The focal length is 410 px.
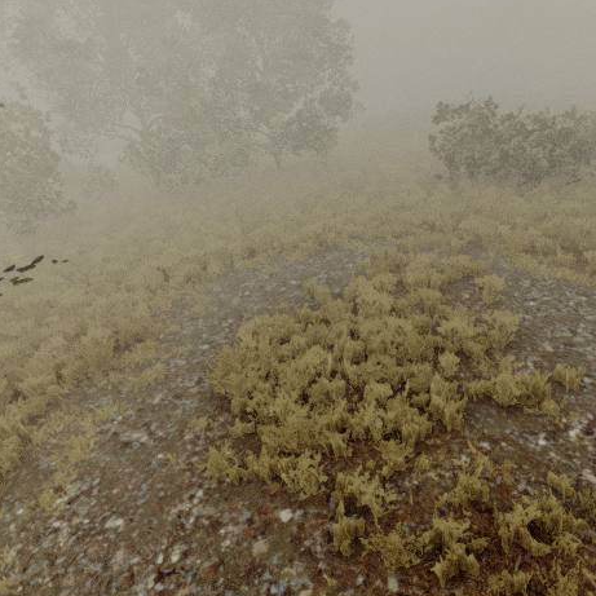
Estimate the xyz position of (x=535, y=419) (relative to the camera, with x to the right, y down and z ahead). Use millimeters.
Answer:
(3429, 1746, 5723)

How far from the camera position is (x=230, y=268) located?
43.2ft

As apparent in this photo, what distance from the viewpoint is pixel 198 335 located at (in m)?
9.54

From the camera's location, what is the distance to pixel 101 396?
800 cm

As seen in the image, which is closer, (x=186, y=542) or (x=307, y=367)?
(x=186, y=542)

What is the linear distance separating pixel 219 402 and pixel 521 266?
8040 mm

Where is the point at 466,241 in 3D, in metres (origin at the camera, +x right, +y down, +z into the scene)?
(4.76, -1.61, 11.33)

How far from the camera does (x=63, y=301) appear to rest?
11.1m

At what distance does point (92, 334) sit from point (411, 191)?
13.2 m

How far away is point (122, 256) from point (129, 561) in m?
10.4

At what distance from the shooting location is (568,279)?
9210mm

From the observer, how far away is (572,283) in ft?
29.5

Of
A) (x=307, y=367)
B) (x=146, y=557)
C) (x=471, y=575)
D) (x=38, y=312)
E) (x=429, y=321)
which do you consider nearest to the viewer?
(x=471, y=575)

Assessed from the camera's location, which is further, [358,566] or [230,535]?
[230,535]

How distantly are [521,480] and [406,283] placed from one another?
5.68 meters

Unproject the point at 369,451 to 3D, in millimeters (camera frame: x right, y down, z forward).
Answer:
(1007, 2146, 5730)

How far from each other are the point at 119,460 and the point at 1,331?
20.3 ft

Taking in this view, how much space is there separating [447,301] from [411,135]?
1269 inches

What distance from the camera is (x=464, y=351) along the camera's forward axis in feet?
23.9

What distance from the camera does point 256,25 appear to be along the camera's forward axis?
76.5ft

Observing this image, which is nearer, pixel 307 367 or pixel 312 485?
pixel 312 485

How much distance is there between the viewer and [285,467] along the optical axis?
18.3 ft

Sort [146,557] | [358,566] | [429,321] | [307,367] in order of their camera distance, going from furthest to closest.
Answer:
[429,321]
[307,367]
[146,557]
[358,566]
